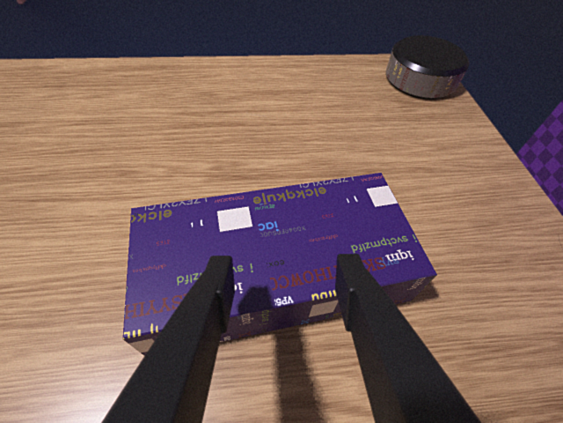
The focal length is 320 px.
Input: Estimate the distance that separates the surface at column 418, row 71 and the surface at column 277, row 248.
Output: 271 mm
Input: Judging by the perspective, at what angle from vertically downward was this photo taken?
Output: 37°
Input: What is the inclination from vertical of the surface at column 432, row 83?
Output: 0°
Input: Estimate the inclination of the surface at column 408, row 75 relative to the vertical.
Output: 0°
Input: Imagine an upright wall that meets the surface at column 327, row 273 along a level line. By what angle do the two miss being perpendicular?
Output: 0°
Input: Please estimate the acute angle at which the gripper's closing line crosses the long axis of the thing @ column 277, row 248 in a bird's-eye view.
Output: 12°
